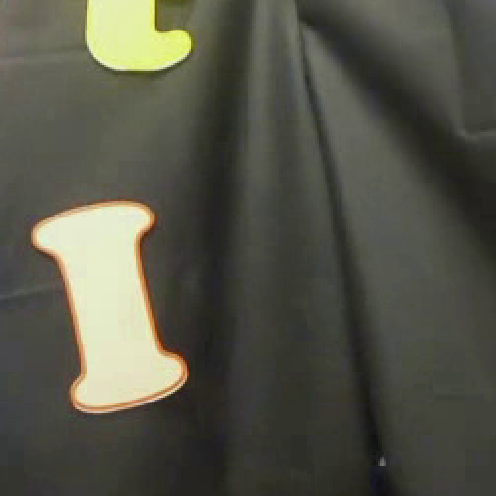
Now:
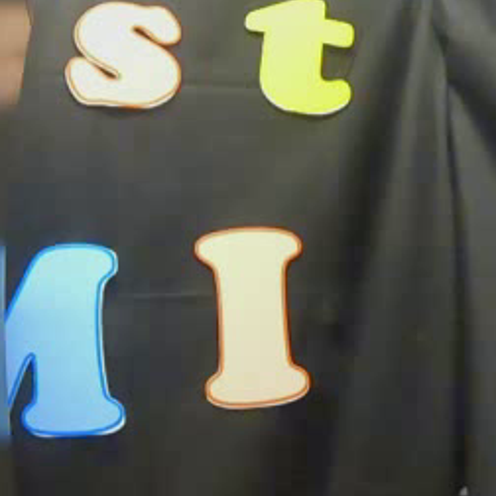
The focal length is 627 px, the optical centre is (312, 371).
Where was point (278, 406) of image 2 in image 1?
[156, 401]
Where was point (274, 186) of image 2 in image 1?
[116, 155]
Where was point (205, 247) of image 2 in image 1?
[44, 234]
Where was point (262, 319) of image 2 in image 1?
[122, 306]
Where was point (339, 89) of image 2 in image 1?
[178, 40]
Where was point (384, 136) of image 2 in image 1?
[235, 85]
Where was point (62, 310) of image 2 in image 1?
out of view
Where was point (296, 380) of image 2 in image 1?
[172, 369]
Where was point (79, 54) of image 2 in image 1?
out of view
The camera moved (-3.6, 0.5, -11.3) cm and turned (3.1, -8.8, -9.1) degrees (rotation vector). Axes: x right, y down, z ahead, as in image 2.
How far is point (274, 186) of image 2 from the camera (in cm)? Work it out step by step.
Match in image 1: (116, 155)
Lens distortion: too large to triangulate
Estimated depth ≈ 94.7 cm
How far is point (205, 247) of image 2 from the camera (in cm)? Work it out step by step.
Match in image 1: (44, 234)
Lens distortion: too large to triangulate
Estimated depth ≈ 90.3 cm
